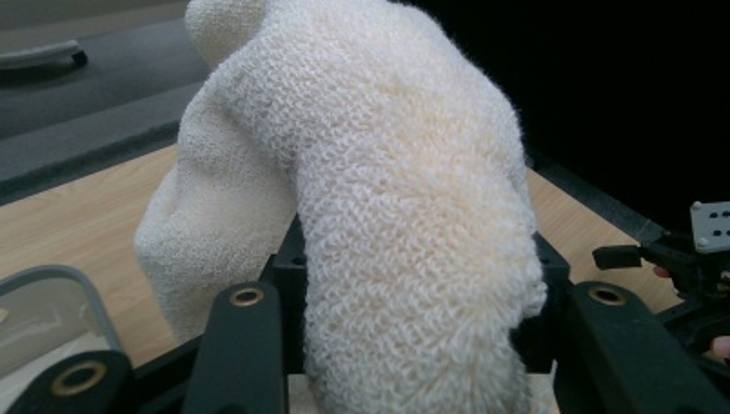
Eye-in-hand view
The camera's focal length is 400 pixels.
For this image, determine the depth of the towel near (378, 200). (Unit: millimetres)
78
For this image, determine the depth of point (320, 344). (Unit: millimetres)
74
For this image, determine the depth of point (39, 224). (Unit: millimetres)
405
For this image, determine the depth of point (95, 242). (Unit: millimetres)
398
